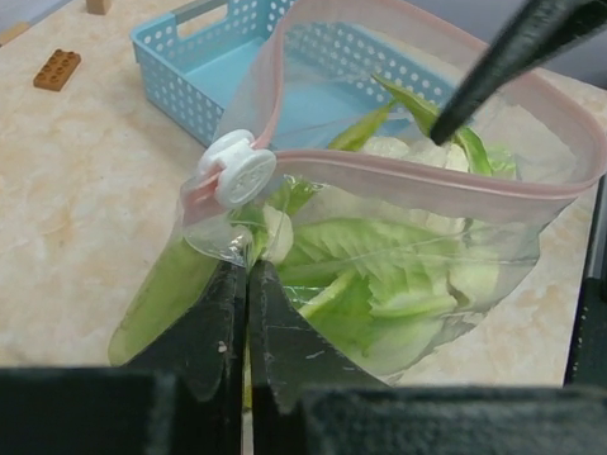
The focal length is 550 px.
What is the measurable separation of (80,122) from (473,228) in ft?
1.67

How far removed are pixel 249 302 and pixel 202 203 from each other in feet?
0.09

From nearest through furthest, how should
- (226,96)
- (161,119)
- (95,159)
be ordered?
(95,159), (161,119), (226,96)

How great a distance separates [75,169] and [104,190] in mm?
44

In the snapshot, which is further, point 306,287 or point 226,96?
point 226,96

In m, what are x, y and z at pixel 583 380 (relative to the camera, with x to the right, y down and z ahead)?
(0.229, 0.126, 0.482)

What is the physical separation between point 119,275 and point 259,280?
1.246 ft

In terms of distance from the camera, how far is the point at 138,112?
0.60 meters

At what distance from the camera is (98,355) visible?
0.43 meters

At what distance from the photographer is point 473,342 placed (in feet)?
1.61

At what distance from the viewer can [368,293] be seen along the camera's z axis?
17.8cm

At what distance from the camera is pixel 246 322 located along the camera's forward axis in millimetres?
107

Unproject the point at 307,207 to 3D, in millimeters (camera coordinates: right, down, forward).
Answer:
(1, -7, 179)

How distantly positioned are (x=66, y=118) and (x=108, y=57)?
11.9cm

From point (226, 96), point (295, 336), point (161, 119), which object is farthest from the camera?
point (226, 96)

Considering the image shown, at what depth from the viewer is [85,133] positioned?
0.57 m

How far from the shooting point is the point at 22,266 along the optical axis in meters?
0.47

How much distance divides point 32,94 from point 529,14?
61.1cm

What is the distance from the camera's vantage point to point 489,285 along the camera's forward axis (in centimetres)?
19.6

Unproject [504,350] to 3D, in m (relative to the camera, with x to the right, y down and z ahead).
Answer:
(0.170, 0.105, 0.493)

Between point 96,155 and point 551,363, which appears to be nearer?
point 551,363

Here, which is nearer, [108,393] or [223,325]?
[108,393]

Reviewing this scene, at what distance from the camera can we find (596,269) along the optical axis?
1.834 ft
